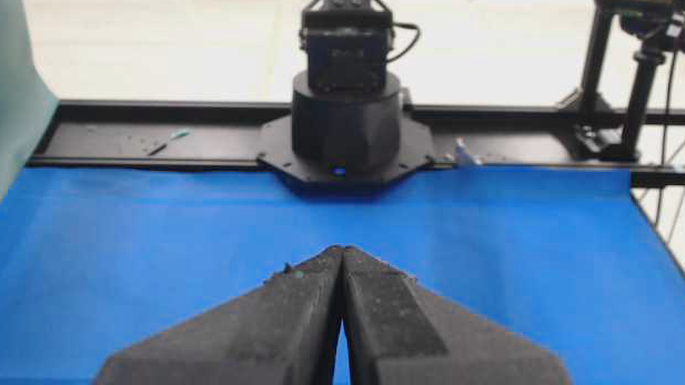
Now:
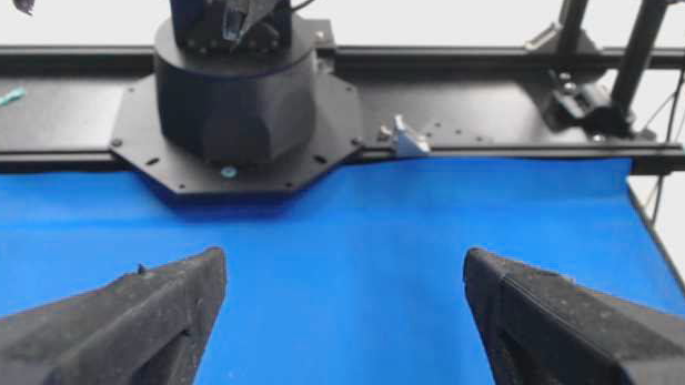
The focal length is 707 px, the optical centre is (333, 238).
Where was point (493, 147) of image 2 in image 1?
[528, 164]
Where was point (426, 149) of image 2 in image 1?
[480, 163]
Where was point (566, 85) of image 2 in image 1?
[588, 133]
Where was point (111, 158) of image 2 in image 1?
[258, 164]
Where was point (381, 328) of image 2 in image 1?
[446, 264]
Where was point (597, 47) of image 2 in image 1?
[611, 107]
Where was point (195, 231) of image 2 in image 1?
[316, 208]
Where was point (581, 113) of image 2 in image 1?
[597, 149]
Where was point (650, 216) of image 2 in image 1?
[645, 211]
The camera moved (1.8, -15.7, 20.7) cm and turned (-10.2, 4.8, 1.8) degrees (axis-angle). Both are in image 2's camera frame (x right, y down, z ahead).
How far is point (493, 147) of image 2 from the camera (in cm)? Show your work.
Match in image 1: (528, 164)
Lens distortion: small
With the camera's turn undone = (528, 164) rotated by (10.2, -4.8, -1.8) degrees = (467, 30)
Disparity in y = 30 - 147 = -117 px
Pixels from centre = 30 - 238 = -208 px
Depth = (focal length * move down - pixels from centre * move ahead) / disparity = (707 * (-15.7) - (-208) * 20.7) / (-117) = (-11099.9 - (-4305.6)) / (-117) = -6794.3 / (-117) = 58.1 cm
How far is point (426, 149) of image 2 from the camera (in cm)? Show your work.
Match in image 1: (480, 163)
Lens distortion: small
With the camera's turn undone = (480, 163) rotated by (10.2, -4.8, -1.8) degrees = (419, 30)
Disparity in y = 30 - 149 = -119 px
Pixels from centre = 30 - 238 = -208 px
Depth = (focal length * move down - pixels from centre * move ahead) / disparity = (707 * (-15.7) - (-208) * 20.7) / (-119) = (-11099.9 - (-4305.6)) / (-119) = -6794.3 / (-119) = 57.1 cm
